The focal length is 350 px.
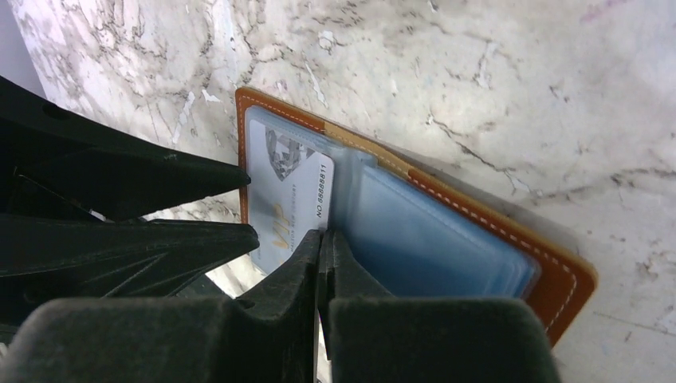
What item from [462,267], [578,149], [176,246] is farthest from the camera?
[176,246]

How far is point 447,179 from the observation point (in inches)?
4.43

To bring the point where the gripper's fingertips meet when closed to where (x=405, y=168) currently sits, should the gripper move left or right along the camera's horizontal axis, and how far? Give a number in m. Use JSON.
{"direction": "right", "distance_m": 0.029}

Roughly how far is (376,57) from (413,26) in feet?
0.052

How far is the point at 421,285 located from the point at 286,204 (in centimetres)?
7.3

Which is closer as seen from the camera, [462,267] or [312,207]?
[462,267]

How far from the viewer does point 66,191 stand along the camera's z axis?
0.486 feet

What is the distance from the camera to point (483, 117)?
0.319 feet

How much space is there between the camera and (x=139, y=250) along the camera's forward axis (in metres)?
0.126

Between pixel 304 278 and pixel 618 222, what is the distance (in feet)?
0.262

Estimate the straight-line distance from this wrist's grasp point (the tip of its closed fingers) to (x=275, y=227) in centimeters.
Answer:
3.9

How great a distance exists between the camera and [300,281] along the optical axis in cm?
9.0

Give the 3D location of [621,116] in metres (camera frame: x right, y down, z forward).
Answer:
(0.063, -0.017, 0.077)

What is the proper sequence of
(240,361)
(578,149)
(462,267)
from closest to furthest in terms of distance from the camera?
1. (240,361)
2. (578,149)
3. (462,267)

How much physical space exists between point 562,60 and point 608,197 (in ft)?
0.116

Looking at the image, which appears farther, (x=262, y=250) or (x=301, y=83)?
(x=262, y=250)

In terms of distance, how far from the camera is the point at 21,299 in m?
0.120

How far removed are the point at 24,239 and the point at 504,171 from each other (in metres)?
0.146

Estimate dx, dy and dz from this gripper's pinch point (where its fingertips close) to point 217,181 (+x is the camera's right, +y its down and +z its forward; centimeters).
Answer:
(-5.2, -2.4, 1.6)

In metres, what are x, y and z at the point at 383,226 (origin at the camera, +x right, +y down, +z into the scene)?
(0.016, 0.012, 0.127)

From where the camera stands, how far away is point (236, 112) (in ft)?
0.597

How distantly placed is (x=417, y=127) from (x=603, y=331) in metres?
0.080

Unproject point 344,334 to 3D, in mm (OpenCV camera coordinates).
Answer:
(0, 13, 32)

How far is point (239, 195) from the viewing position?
194 mm

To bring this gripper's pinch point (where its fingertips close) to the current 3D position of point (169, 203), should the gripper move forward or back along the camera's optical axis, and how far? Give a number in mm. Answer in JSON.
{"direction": "forward", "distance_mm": 22}

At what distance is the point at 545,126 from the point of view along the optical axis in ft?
0.287

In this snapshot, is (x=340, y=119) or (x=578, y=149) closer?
(x=578, y=149)
